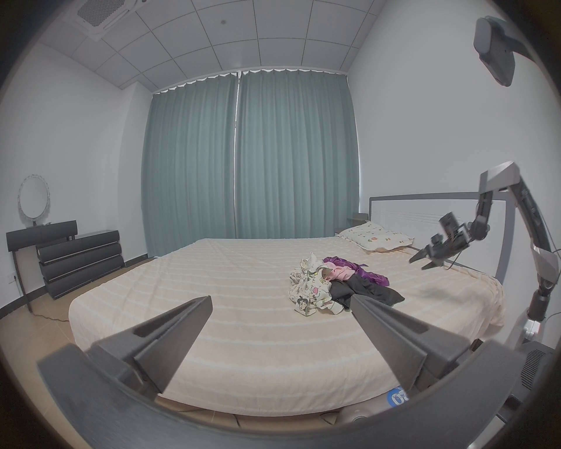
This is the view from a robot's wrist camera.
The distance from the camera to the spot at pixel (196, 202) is 1.9 metres.
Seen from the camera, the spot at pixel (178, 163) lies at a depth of 1.9 metres.
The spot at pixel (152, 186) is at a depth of 1.9 metres.
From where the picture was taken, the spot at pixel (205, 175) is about 1.9 metres away.
